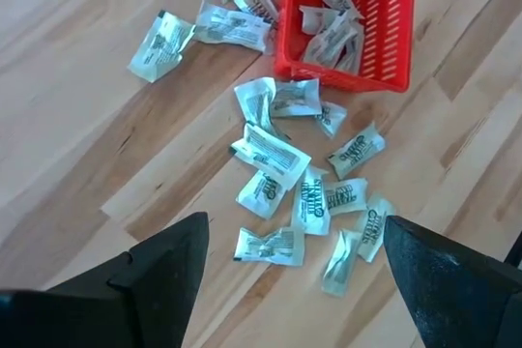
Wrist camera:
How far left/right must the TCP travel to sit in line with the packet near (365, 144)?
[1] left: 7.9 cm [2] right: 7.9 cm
[2]

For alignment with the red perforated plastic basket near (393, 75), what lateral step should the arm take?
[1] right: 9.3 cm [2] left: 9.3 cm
[1]

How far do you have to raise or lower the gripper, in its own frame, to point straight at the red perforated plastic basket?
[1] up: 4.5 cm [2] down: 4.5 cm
[1]

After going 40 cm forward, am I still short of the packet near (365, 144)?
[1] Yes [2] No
[2]

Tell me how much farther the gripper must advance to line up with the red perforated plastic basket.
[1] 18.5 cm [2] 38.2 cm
[1]

